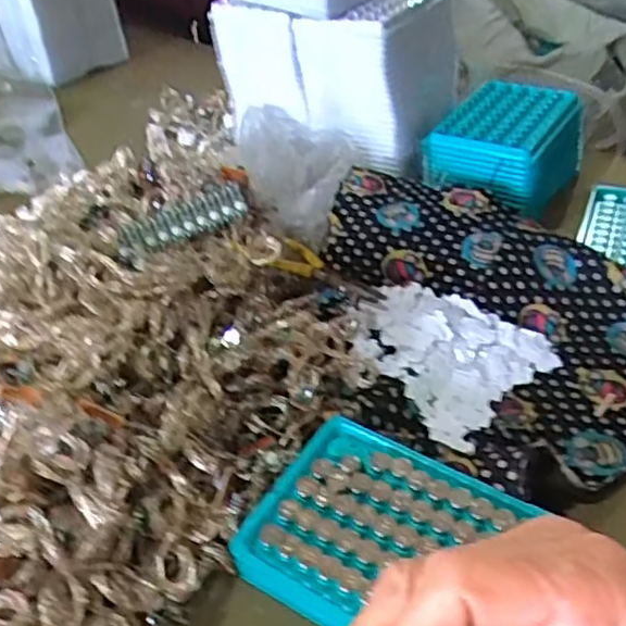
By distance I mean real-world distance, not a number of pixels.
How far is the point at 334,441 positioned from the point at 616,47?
167.1cm

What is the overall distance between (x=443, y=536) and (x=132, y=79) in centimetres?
80.2

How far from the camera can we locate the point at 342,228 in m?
0.518

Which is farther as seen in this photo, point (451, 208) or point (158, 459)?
point (451, 208)

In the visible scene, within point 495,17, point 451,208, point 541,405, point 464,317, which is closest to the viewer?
point 541,405

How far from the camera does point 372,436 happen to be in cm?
38.2

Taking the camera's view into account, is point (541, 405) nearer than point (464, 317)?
Yes

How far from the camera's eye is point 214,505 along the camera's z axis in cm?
35.7

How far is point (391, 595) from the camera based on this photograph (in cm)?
20.0

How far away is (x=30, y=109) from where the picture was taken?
2.935ft

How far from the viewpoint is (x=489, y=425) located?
40.7cm

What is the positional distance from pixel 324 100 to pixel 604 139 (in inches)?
47.56

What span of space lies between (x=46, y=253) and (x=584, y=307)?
36.8 centimetres

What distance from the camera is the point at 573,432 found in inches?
15.65

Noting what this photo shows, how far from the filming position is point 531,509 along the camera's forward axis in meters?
0.336

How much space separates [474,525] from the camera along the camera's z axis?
1.091 ft

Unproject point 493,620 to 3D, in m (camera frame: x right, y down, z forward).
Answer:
(0.047, 0.080, 0.181)

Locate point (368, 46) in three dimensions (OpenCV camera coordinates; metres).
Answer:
(0.043, -0.206, 0.525)

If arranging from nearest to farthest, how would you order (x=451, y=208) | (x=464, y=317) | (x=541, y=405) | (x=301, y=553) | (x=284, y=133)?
1. (x=301, y=553)
2. (x=541, y=405)
3. (x=464, y=317)
4. (x=451, y=208)
5. (x=284, y=133)

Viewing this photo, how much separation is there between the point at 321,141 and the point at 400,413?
272mm

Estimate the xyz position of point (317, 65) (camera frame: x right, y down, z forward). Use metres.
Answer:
(0.004, -0.205, 0.566)

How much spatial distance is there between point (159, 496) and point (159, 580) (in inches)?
1.56
